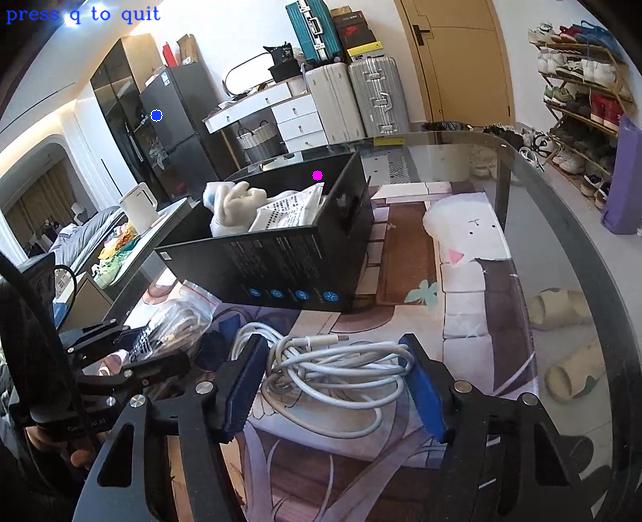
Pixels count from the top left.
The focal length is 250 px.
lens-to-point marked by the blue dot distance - 1516 mm.
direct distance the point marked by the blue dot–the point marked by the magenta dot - 2596 mm.
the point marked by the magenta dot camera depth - 221 mm.
